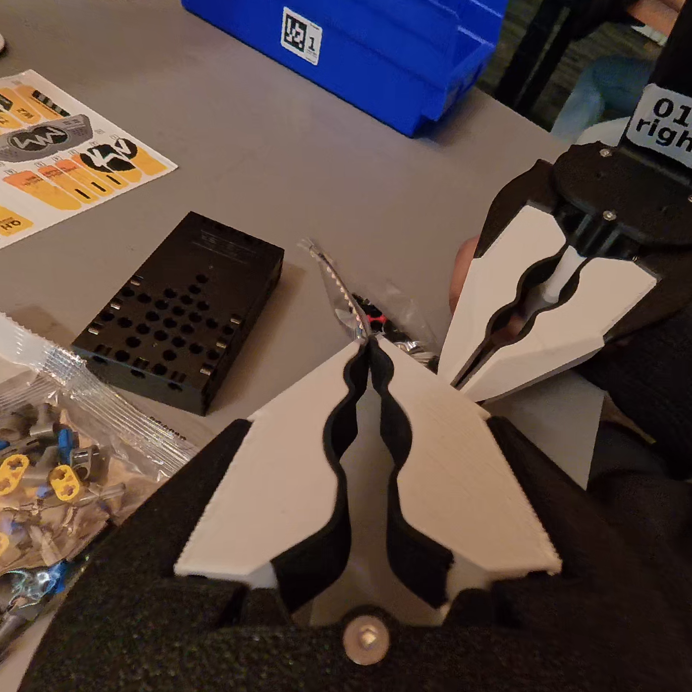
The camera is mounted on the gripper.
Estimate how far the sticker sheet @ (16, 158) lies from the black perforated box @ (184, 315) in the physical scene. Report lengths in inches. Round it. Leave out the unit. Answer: 7
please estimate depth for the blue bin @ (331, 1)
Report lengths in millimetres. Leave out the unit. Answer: 375
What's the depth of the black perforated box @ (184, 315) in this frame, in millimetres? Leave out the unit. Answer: 200
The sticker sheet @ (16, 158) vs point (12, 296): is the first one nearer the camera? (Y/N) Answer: N
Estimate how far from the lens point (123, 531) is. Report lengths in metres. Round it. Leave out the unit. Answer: 0.07
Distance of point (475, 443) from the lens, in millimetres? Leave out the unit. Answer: 85
